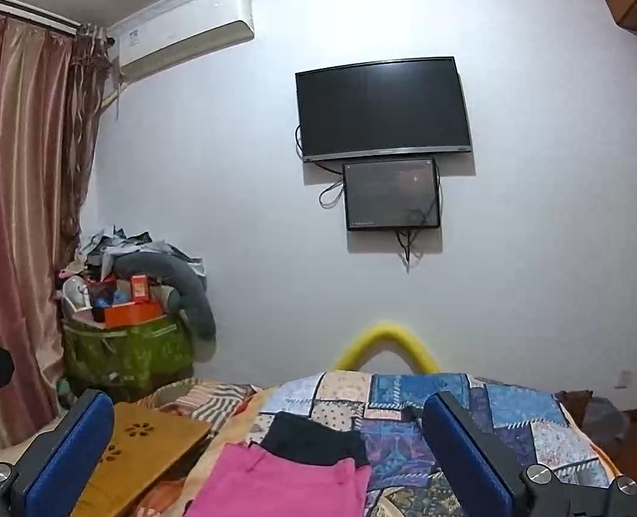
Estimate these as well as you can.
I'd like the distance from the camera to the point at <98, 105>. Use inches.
76 inches
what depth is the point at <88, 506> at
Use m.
0.48 meters
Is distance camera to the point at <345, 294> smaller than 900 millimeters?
no
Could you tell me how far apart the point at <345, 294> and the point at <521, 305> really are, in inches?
32 inches
